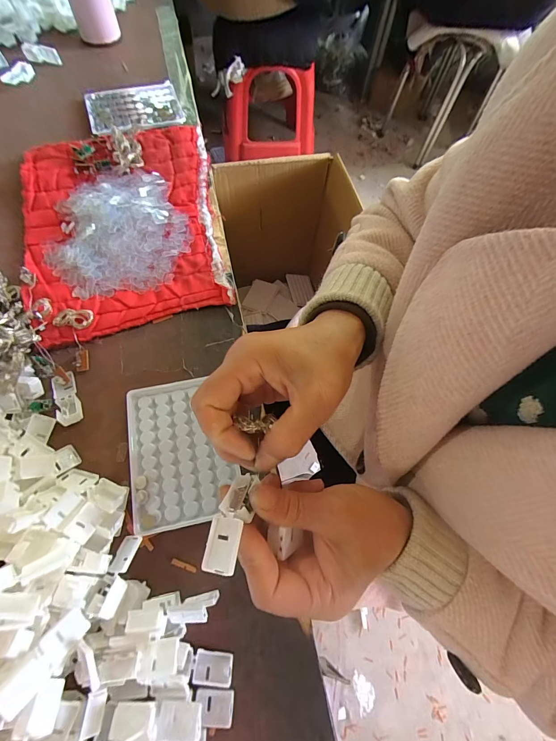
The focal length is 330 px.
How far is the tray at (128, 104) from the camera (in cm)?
48.4
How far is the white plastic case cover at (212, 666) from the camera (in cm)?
24.0
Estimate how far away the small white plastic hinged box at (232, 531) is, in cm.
19.1
